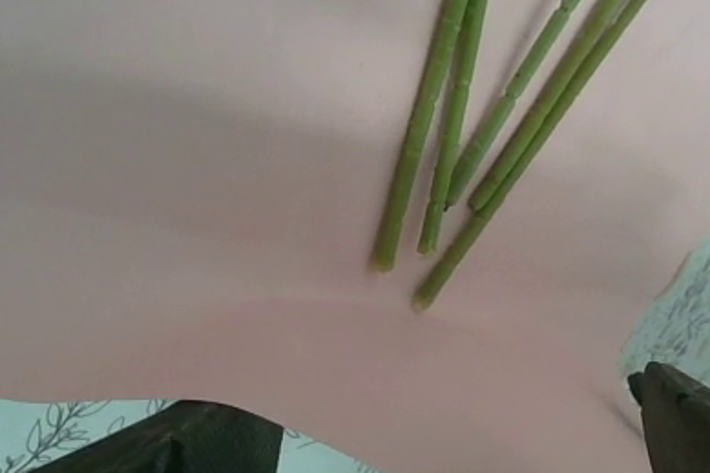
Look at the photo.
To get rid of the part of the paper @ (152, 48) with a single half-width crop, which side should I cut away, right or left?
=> left
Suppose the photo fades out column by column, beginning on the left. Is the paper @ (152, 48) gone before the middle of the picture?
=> yes
